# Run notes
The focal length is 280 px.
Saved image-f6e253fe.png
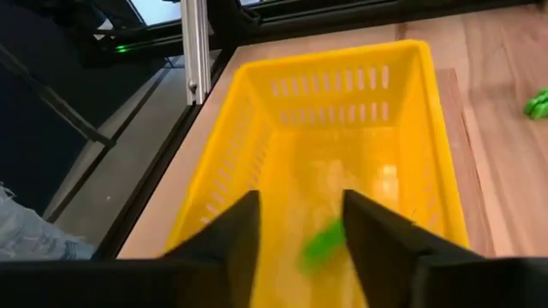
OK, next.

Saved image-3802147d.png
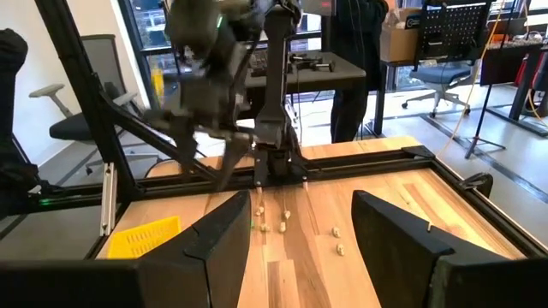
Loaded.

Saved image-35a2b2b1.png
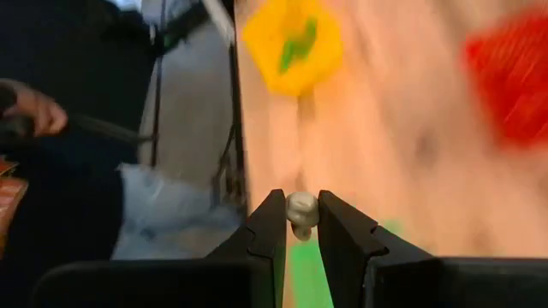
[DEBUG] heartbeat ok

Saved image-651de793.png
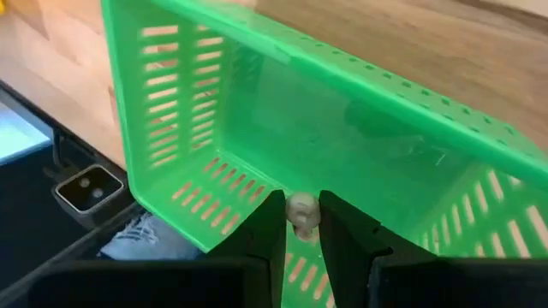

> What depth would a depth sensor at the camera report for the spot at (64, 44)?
21.8 centimeters
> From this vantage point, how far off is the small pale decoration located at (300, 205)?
10.2 centimeters
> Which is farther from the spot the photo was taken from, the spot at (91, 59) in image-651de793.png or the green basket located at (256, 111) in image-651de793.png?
the spot at (91, 59) in image-651de793.png
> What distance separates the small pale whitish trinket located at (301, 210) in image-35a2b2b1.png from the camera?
9.6 centimeters
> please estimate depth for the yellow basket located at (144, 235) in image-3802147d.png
48.4 centimeters
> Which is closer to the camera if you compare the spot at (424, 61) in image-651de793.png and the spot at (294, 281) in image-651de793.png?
the spot at (424, 61) in image-651de793.png
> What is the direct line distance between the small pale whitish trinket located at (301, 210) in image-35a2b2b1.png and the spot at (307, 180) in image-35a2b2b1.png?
27.5 centimeters
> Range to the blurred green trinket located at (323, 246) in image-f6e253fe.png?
15.5 centimeters
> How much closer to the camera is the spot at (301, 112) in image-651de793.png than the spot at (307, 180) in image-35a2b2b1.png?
23.2 centimeters
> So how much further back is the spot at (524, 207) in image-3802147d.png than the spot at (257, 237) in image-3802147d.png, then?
122.2 centimeters
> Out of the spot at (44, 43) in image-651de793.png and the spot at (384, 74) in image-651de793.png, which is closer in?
the spot at (384, 74) in image-651de793.png
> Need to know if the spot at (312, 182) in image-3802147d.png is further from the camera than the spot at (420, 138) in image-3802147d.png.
nope
